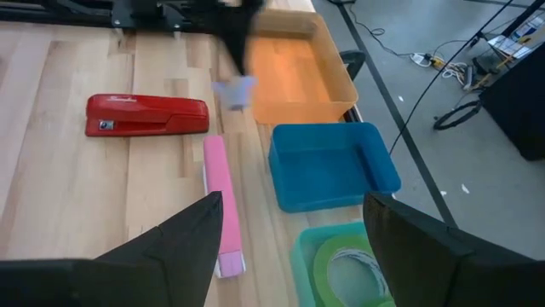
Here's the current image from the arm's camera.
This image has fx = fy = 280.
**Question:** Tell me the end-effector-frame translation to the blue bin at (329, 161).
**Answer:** 0.093 m right, 0.125 m down, 0.354 m forward

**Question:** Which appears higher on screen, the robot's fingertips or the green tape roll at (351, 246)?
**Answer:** The robot's fingertips

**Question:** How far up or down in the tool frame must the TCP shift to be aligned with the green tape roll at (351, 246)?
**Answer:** 0.203 m down

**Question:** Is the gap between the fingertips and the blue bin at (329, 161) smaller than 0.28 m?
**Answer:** No

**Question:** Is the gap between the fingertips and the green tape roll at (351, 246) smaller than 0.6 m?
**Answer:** Yes

